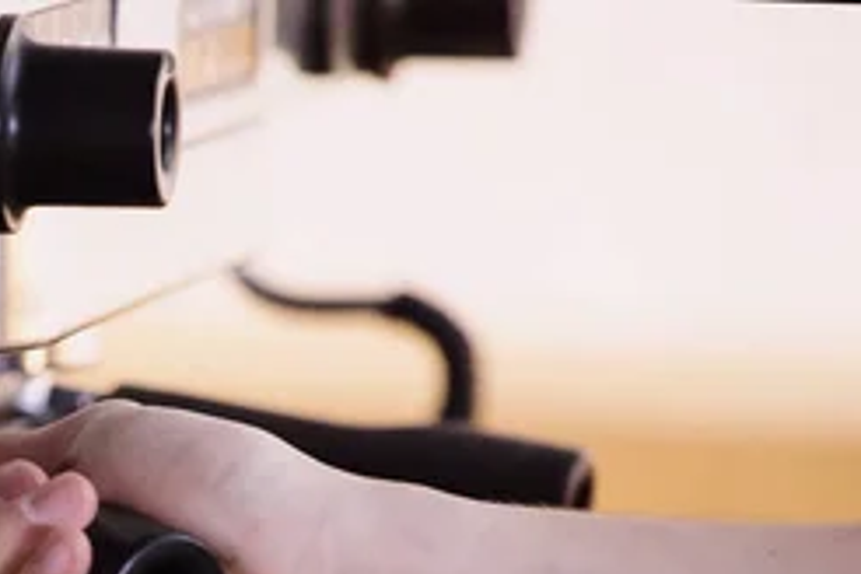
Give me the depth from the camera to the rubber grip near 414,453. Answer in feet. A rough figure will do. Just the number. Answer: 5
